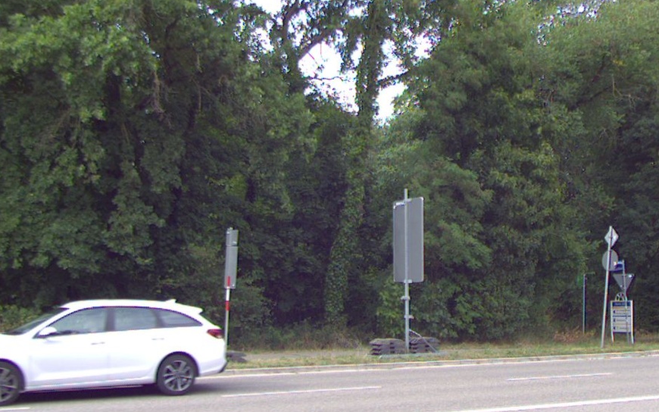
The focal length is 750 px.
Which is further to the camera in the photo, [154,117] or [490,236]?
[490,236]

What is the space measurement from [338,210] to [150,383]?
14512mm

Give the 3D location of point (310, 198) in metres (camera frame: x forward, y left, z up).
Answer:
(26.81, 0.69, 0.24)

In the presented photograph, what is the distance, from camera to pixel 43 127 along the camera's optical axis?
796 inches

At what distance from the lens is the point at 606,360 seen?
17.8 meters

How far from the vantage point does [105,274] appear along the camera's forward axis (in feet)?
72.7

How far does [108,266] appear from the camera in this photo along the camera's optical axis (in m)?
20.5

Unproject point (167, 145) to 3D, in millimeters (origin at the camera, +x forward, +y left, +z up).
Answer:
(20538, 4383, 1557)

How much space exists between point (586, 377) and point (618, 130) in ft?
89.9

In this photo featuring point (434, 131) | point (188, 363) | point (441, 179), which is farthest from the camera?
point (434, 131)

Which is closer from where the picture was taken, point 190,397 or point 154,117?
point 190,397

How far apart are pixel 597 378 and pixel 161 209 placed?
13.1 m

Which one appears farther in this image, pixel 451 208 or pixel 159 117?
pixel 451 208

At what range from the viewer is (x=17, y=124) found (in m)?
20.1

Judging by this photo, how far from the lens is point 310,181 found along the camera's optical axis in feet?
91.5

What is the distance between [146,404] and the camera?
10280 mm

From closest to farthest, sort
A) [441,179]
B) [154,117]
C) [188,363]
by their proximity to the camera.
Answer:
1. [188,363]
2. [154,117]
3. [441,179]

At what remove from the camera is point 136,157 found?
66.9 feet

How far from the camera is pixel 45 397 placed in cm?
1085

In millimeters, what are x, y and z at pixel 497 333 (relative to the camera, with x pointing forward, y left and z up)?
(26352, -6018, -4382)

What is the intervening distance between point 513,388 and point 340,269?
14364mm

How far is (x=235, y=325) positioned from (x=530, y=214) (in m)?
15.8

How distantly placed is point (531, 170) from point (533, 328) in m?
6.16
